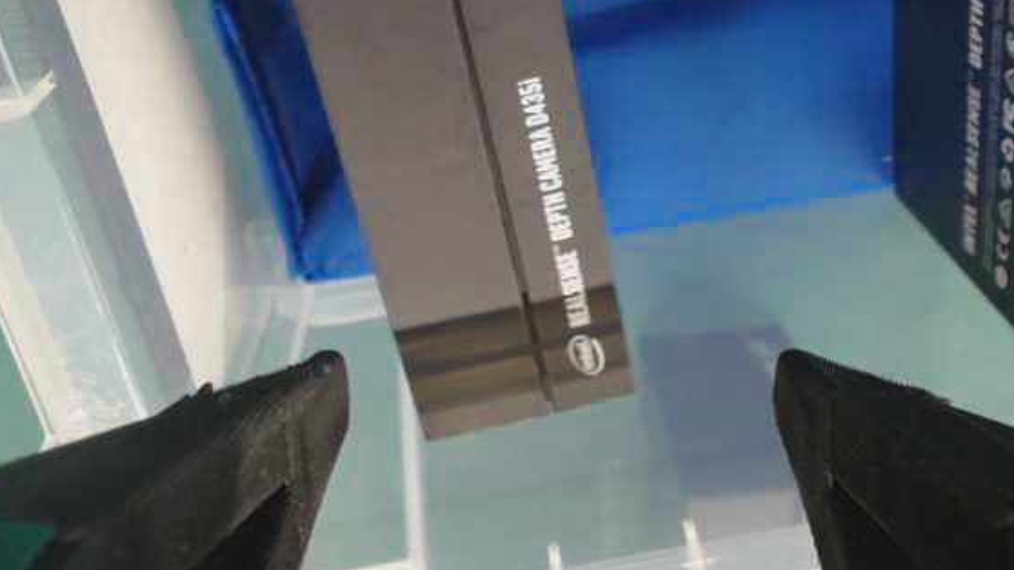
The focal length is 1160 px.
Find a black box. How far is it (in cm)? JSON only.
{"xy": [429, 6], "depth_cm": 23.3}
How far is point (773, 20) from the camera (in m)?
0.33
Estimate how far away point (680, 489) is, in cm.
27.1
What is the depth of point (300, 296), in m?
0.35
